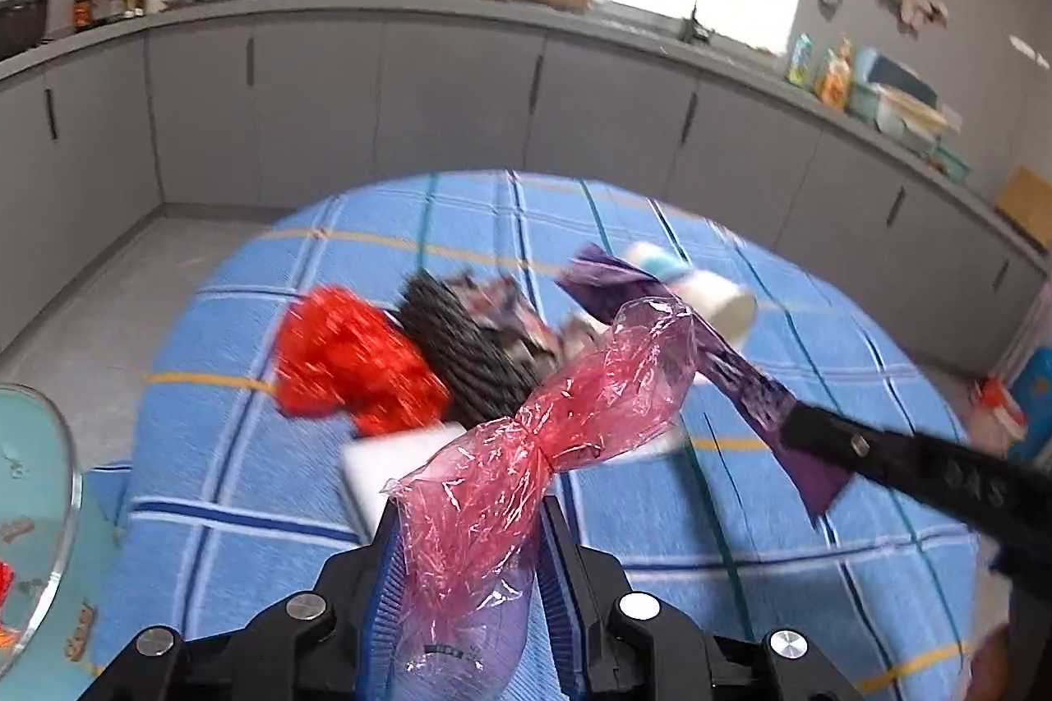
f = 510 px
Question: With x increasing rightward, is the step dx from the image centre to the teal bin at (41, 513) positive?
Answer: No

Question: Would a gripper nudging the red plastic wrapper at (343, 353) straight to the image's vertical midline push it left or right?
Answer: Right

